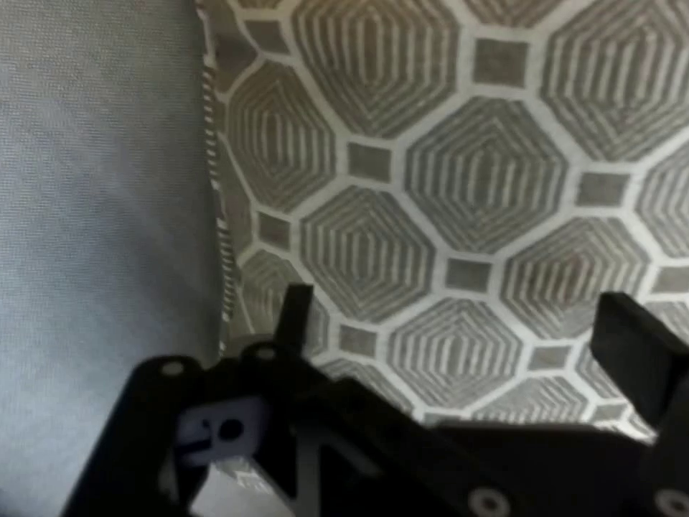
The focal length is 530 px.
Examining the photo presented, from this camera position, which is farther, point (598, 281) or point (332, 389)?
point (598, 281)

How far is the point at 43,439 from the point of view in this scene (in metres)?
0.297

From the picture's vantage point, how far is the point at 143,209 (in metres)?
0.257

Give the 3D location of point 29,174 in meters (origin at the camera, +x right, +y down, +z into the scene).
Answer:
(-0.142, -0.038, 0.238)

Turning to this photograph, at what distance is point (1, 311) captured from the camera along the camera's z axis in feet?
0.852

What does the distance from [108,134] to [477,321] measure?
0.594ft

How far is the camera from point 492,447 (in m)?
0.091

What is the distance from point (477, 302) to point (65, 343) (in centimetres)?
21.5

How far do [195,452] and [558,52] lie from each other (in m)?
0.137

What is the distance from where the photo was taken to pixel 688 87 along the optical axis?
0.487 ft

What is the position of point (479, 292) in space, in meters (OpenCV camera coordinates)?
(0.046, 0.012, 0.179)

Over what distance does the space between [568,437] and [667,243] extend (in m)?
0.107

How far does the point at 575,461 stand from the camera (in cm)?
8.8

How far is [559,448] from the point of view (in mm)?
91

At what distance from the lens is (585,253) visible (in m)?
0.171

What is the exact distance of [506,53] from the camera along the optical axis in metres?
0.146

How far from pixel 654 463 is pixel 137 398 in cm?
8.7

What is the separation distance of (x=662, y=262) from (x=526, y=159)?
0.061 meters

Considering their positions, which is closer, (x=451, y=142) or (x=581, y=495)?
(x=581, y=495)

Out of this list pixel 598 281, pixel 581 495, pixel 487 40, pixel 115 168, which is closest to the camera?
pixel 581 495

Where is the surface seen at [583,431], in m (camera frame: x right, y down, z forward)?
(0.044, 0.032, 0.096)

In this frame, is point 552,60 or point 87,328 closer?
point 552,60

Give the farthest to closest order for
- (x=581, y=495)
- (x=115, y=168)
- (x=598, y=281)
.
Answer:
(x=115, y=168) → (x=598, y=281) → (x=581, y=495)
